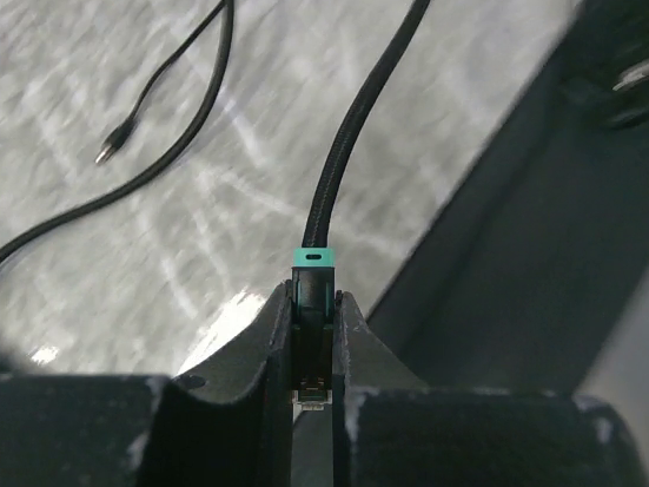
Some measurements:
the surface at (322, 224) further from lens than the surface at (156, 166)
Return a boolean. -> False
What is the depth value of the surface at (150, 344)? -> Approx. 27.0 centimeters
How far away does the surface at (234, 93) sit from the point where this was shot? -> Approx. 29.2 centimeters
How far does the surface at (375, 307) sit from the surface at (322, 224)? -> Approx. 13.3 centimeters
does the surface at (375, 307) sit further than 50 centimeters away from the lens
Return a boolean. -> False
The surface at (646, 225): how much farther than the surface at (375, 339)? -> Approx. 15.5 centimeters
